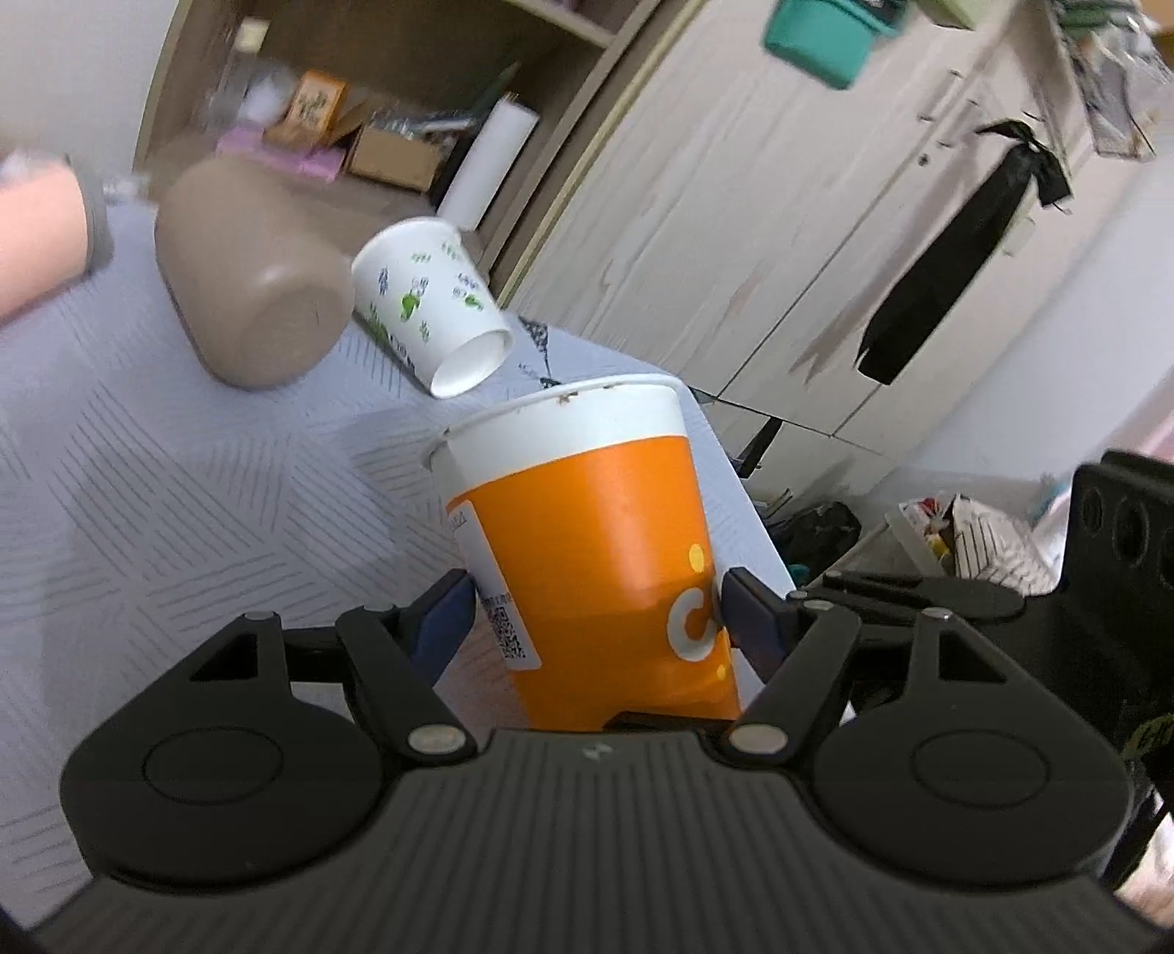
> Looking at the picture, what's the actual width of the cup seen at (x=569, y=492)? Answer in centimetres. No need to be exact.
6 centimetres
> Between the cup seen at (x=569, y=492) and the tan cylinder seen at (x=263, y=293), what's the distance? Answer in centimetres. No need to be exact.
14 centimetres
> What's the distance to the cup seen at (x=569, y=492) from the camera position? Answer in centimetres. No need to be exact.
13 centimetres
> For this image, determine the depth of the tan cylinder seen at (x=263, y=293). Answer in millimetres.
171 millimetres
